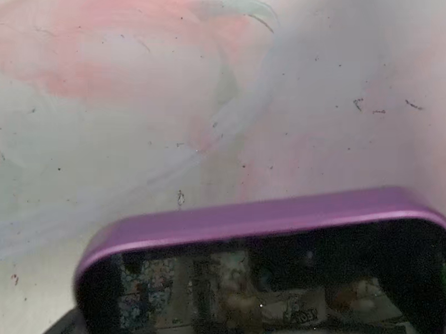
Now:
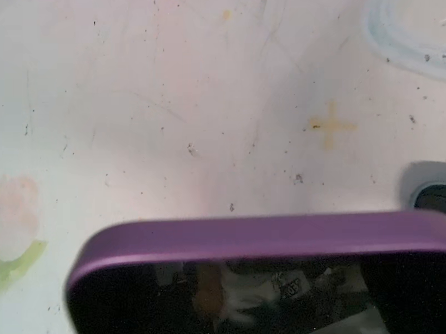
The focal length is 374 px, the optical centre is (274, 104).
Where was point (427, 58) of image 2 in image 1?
out of view
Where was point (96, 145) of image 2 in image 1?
out of view
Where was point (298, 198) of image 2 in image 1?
out of view
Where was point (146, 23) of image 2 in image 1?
out of view
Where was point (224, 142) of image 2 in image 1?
out of view
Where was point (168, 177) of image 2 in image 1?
out of view
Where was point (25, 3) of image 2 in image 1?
out of view
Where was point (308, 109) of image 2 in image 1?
out of view
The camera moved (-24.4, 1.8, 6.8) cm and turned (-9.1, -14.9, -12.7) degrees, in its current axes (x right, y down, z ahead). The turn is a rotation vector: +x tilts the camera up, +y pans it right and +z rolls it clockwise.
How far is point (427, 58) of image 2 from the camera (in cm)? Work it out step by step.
Match in image 1: out of view, so can't triangulate
Depth ≈ 18.5 cm
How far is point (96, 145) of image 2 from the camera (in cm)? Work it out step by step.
Match in image 1: out of view, so can't triangulate
Depth ≈ 22.0 cm
